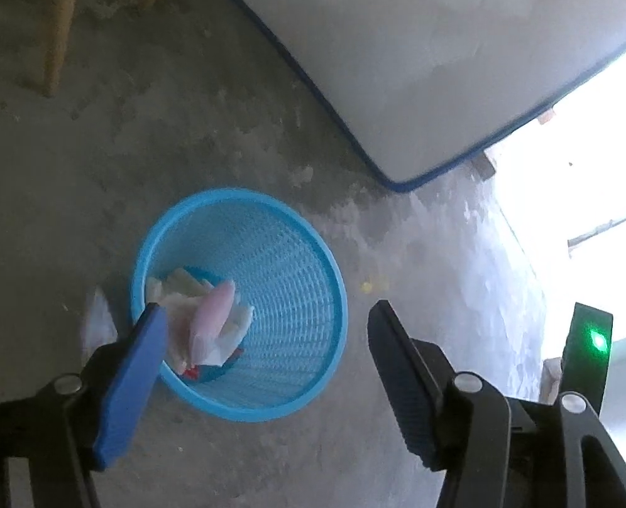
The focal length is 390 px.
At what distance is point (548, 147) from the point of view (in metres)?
2.46

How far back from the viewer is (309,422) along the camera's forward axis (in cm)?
64.1

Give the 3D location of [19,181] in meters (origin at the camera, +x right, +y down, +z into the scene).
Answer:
(-0.442, -0.101, 0.457)

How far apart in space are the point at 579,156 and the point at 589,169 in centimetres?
19.1

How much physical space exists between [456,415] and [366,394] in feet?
2.31

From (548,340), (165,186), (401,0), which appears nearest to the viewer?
(165,186)

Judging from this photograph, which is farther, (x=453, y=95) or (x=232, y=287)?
(x=453, y=95)

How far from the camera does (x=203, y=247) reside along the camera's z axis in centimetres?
53.6

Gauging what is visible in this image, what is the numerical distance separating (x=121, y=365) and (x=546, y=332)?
1687 millimetres

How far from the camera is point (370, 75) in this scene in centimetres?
83.1

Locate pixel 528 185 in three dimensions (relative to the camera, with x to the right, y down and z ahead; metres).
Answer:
(1.136, -0.324, 1.775)

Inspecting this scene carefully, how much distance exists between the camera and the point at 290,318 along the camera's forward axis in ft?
1.73

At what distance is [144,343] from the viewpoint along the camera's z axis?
0.329 ft

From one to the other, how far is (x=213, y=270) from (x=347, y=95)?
1.859ft

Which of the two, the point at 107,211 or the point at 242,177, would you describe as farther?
the point at 242,177

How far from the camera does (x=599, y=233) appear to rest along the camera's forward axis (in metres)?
1.84

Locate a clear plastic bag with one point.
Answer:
(100, 323)

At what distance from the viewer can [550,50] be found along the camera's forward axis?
1.953 ft

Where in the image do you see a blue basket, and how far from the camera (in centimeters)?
[304,267], 50.3 centimeters
